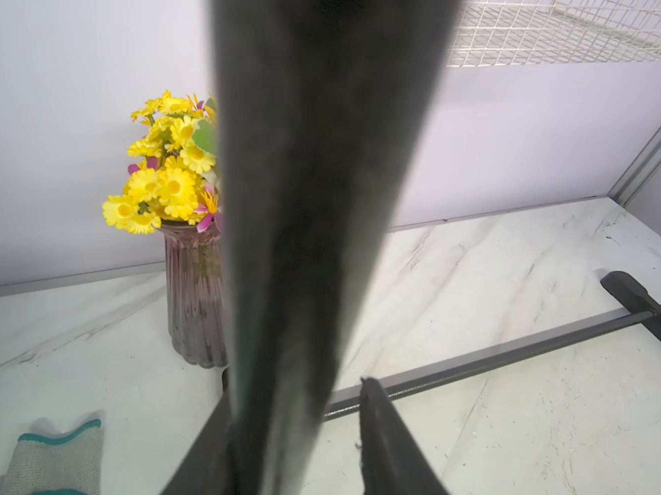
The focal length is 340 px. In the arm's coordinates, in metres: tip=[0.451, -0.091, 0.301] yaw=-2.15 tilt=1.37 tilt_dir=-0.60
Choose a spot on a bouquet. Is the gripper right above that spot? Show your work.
Bouquet: at (163, 186)
Where the gripper would land: (309, 396)
Offset right in the image ≈ -0.083 m
Offset up in the image ≈ 0.118 m
Image right, in the arm's axes = (cos(yaw), sin(yaw)) = (cos(-2.15), sin(-2.15)) = (-0.547, -0.837)
Image up, in the arm's axes = (-sin(yaw), cos(yaw)) = (0.837, -0.547)
Move = offset right · image right + offset up · image up = -0.083 · (-0.547, -0.837) + 0.118 · (0.837, -0.547) = (0.144, 0.005) m
Target = tip + move = (0.451, -0.091) + (0.144, 0.005) = (0.595, -0.086) m
Length of the move = √(0.144² + 0.005²) = 0.144 m
Lined up (within 0.02 m)? 0.144 ≥ 0.02, so no
